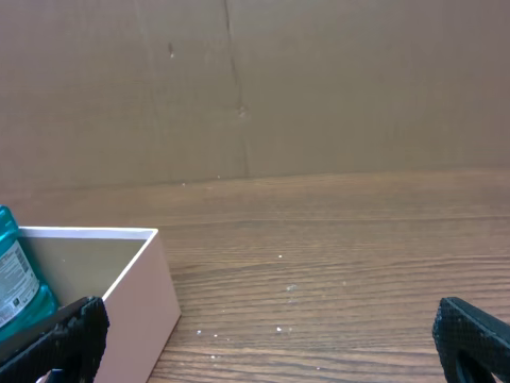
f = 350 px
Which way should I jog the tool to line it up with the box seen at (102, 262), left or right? left
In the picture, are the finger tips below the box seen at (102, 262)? yes
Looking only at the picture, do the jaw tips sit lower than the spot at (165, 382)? no
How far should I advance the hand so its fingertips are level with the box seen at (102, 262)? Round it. 20 centimetres
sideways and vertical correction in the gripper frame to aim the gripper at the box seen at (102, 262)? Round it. left by 16 centimetres / down by 13 centimetres
